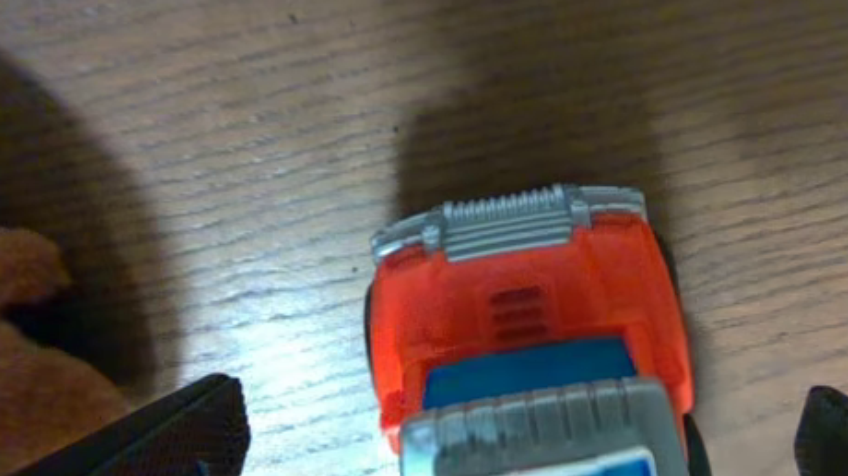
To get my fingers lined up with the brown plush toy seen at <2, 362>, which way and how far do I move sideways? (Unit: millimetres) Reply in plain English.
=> In the left-right direction, the brown plush toy seen at <2, 362> is displaced from the claw by 101 millimetres left.
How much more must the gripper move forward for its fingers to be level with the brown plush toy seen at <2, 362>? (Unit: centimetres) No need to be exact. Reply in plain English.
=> The fingertips would draw level with the brown plush toy seen at <2, 362> after a forward move of 2 centimetres.
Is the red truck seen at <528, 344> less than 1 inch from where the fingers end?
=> Yes
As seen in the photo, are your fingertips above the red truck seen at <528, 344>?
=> No.
